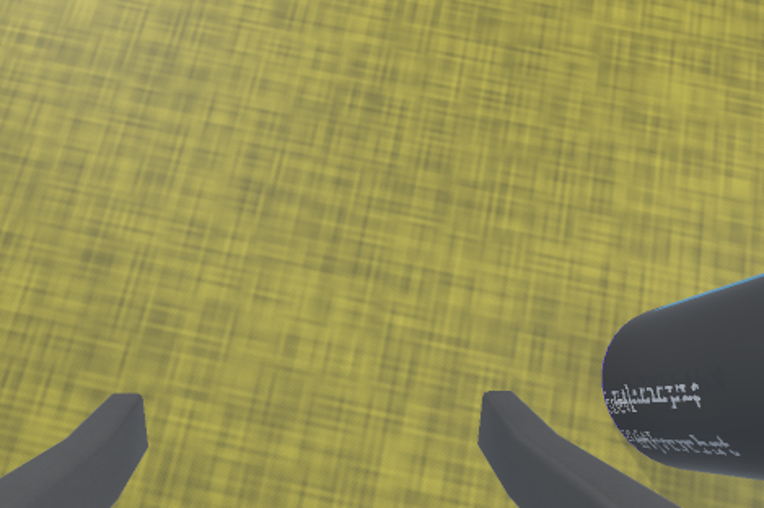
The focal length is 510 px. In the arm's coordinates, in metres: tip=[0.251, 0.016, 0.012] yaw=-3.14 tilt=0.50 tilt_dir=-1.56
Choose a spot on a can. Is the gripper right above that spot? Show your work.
Can: at (740, 378)
Spot straight below the gripper: (314, 420)
Error right in the image: about 0.117 m
Error up in the image: about 0.011 m
Image right, in the arm's axes = (cos(yaw), sin(yaw)) = (cos(-3.14), sin(-3.14)) = (-1.000, -0.002)
Image up, in the arm's axes = (-sin(yaw), cos(yaw)) = (0.002, -1.000)
Move = error right * image right + error up * image up = 0.117 * (-1.000, -0.002) + 0.011 * (0.002, -1.000) = (-0.117, -0.011) m
Target = tip + move = (0.251, 0.016) + (-0.117, -0.011) = (0.134, 0.005) m
Distance to move = sqrt((-0.117)^2 + (-0.011)^2) = 0.118 m
Lined up (within 0.02 m)? 0.118 >= 0.02, so no
